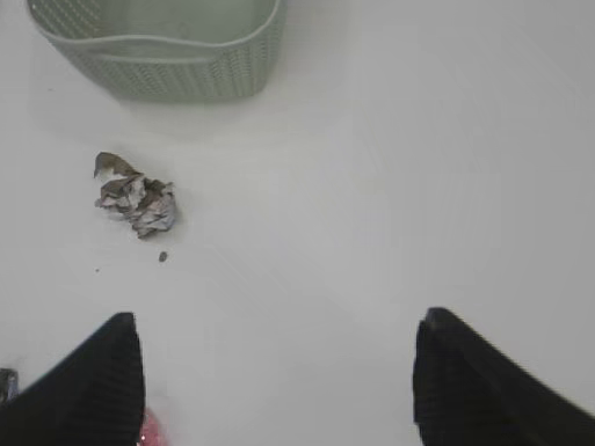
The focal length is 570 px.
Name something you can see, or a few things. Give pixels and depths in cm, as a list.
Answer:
- paper scrap (136, 199): 36.5 cm

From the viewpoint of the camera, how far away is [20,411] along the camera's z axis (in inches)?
3.16

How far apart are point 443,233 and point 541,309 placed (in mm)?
73

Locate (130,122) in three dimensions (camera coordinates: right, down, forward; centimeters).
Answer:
(-11.9, -7.2, 40.0)

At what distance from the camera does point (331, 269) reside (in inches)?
14.47

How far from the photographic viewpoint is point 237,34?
41.7 cm

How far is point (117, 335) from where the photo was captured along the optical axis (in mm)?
104

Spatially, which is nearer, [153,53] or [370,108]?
[153,53]

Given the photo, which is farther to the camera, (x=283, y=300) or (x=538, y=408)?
(x=283, y=300)

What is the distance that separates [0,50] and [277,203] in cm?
24.0

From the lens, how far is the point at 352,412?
34.2 centimetres

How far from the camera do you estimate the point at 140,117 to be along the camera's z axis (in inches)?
15.77

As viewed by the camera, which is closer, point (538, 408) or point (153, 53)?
point (538, 408)

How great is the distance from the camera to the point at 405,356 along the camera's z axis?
351 millimetres

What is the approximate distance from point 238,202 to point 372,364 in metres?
0.135

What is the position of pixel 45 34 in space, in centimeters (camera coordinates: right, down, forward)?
(-13.9, -10.4, 30.9)

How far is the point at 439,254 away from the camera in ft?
1.212

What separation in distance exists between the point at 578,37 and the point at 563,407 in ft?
1.314
